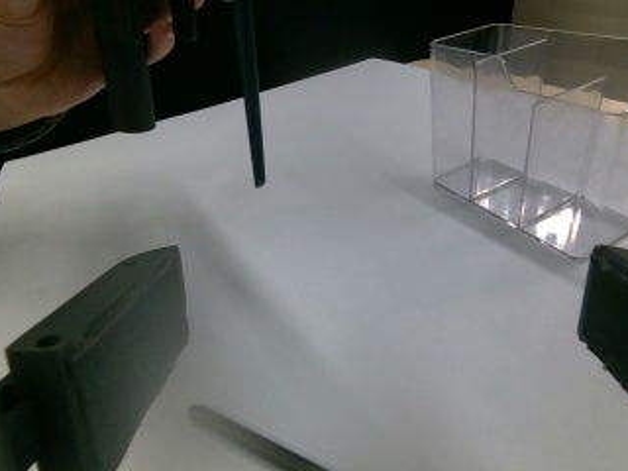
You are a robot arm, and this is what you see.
[INFO] point 532,387-point 50,126 closer to camera: Point 532,387
[INFO] point 491,242 distance to camera: 25.0 cm
[INFO] closest to lens, point 458,240 or point 413,426: Point 413,426
[INFO] depth of point 240,179: 37.4 cm
[INFO] distance from point 240,179 to point 413,426: 26.2 cm
[INFO] sensor-to-point 444,379 distance: 18.2 cm
